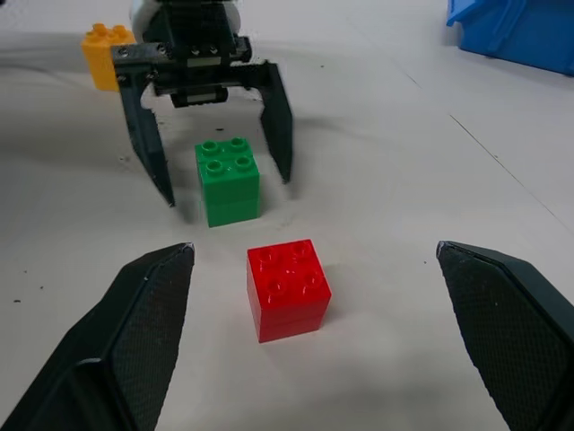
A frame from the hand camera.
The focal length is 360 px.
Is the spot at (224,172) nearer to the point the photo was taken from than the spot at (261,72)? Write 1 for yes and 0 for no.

1

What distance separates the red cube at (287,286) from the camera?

14.1 centimeters

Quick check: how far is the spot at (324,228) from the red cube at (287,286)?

7.5 centimeters

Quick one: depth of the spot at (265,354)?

15.7 centimeters

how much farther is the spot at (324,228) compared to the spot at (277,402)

6.4 centimeters

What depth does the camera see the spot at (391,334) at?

16.6 centimeters

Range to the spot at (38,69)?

29.1 centimeters

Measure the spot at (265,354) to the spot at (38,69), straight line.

30.0 centimeters

